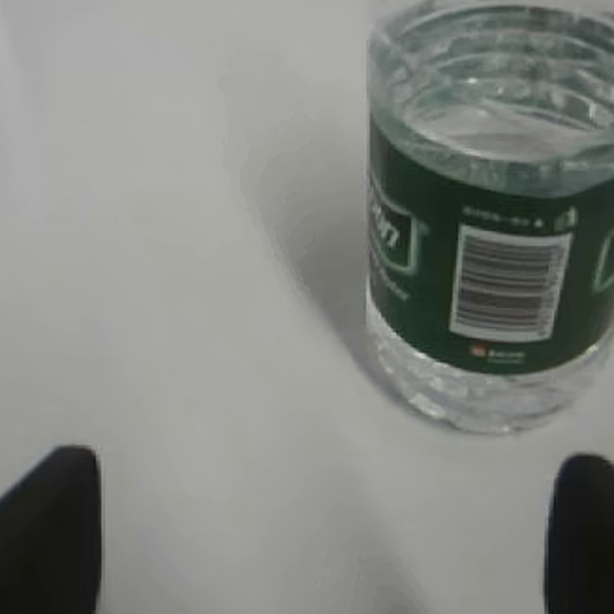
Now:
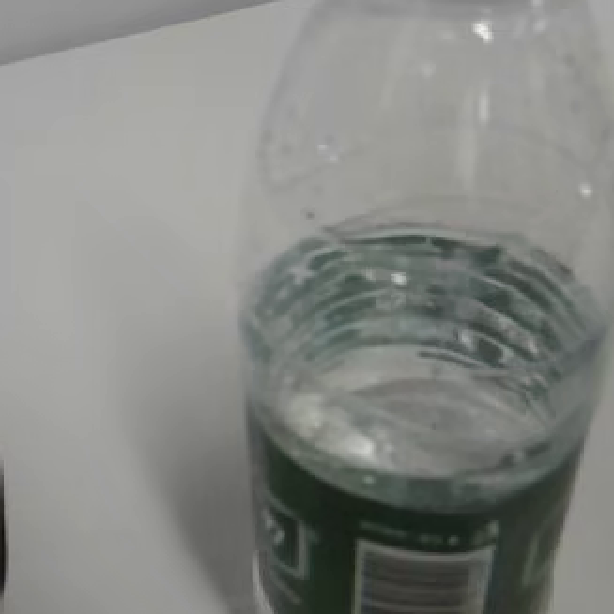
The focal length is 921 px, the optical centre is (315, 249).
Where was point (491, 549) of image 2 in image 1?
[569, 237]
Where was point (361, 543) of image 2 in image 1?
[463, 229]
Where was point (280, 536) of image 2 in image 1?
[395, 237]
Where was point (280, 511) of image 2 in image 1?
[396, 212]
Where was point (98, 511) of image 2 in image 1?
[230, 266]
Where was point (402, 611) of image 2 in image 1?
[493, 294]
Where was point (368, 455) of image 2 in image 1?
[473, 149]
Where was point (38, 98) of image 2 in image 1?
out of view
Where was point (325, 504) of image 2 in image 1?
[435, 195]
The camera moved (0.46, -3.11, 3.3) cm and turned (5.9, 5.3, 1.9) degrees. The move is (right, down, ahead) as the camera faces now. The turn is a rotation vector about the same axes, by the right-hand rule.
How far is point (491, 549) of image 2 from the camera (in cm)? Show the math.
In image 1: (569, 237)
Lens distortion: small
Corrected for the turn = (569, 237) rotated by (-5.9, -5.3, -1.9) degrees = (481, 324)
Disparity in y = 324 - 549 = -225 px
Pixels from centre = 324 - 249 = 75 px
Depth = (focal length * move down - pixels from centre * move ahead) / disparity = (921 * (-3.11) - 75 * 3.3) / (-225) = (-2864.31 - 247.5) / (-225) = -3111.81 / (-225) = 13.8 cm
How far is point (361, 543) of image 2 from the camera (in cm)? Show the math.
In image 1: (463, 229)
Lens distortion: small
Corrected for the turn = (463, 229) rotated by (-5.9, -5.3, -1.9) degrees = (378, 320)
Disparity in y = 320 - 543 = -223 px
Pixels from centre = 320 - 249 = 71 px
Depth = (focal length * move down - pixels from centre * move ahead) / disparity = (921 * (-3.11) - 71 * 3.3) / (-223) = (-2864.31 - 234.3) / (-223) = -3098.61 / (-223) = 13.9 cm
